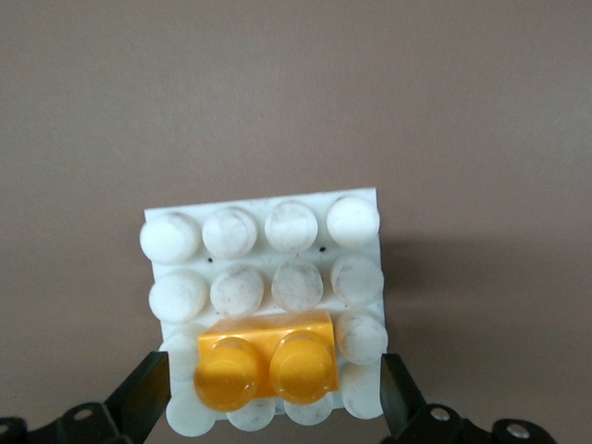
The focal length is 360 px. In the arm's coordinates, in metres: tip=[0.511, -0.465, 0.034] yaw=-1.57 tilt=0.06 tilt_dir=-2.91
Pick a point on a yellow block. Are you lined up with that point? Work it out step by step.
Yellow block: at (266, 358)
Spot straight below the gripper: (276, 361)
Gap right in the image ≈ -0.004 m
Gap up in the image ≈ 0.002 m
Image right, in the arm's axes = (cos(yaw), sin(yaw)) = (cos(-1.57), sin(-1.57)) = (0.001, -1.000)
Image up, in the arm's axes = (-sin(yaw), cos(yaw)) = (1.000, 0.001)
Move = gap right * image right + gap up * image up = -0.004 * (0.001, -1.000) + 0.002 * (1.000, 0.001) = (0.002, 0.004) m
Goal = tip + move = (0.511, -0.465) + (0.002, 0.004) = (0.513, -0.461) m
Length of the move = sqrt(0.002^2 + 0.004^2) = 0.004 m
Lined up (within 0.02 m)? 0.004 < 0.02, so yes
